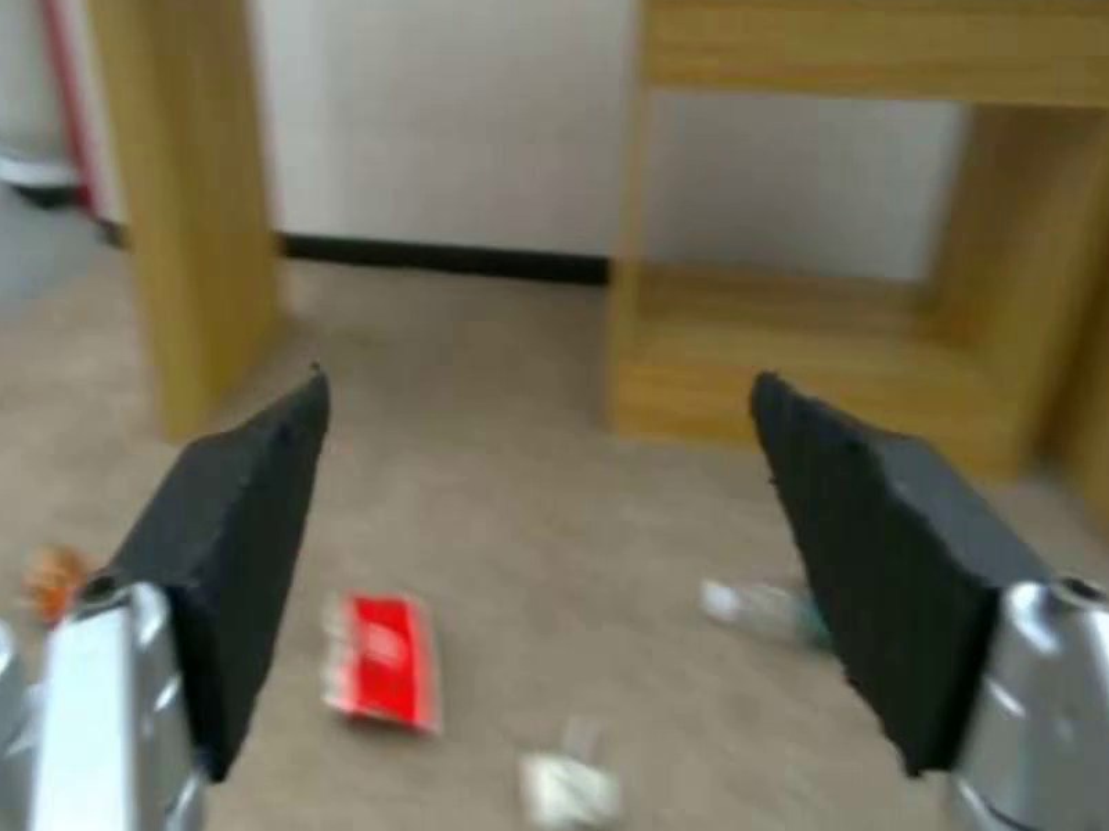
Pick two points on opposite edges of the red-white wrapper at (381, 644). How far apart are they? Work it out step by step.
Actual size ≈ 12.0 cm
Endpoints: (381, 597), (381, 720)
Size in the image = 720 - 597 = 123 px
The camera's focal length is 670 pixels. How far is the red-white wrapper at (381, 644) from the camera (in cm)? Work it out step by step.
Distance = focal length · actual size / size in the image = 670 · 12.0 / 123 = 65.4 cm
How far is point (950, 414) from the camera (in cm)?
93.1
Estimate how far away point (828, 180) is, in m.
1.307
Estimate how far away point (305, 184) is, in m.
1.492
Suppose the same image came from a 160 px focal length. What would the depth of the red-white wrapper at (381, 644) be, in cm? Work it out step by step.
Distance = focal length · actual size / size in the image = 160 · 12.0 / 123 = 15.6 cm
